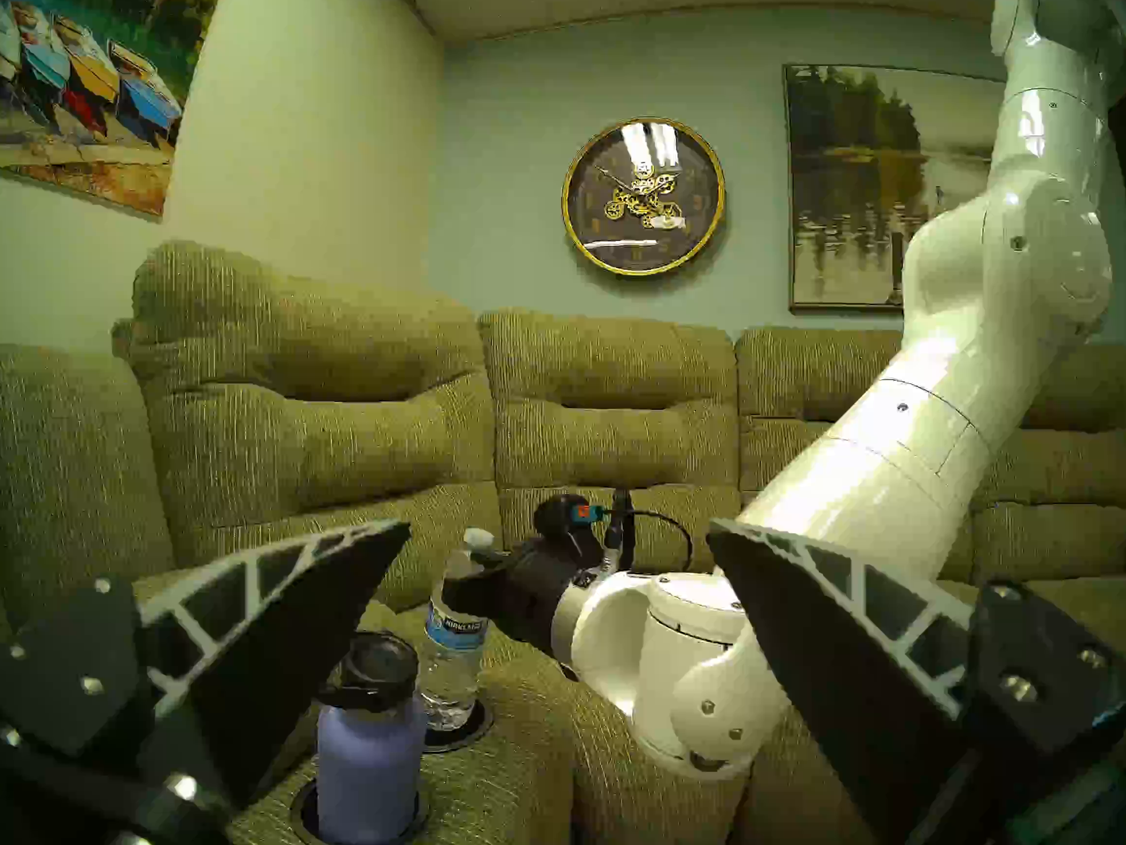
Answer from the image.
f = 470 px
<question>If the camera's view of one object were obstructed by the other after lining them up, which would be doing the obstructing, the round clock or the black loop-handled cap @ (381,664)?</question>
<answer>the black loop-handled cap</answer>
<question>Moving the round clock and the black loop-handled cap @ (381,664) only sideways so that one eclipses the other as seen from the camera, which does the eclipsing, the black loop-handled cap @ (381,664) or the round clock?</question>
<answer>the black loop-handled cap</answer>
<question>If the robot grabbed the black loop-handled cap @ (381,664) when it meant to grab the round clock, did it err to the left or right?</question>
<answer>left</answer>
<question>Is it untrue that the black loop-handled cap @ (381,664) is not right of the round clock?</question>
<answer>no</answer>
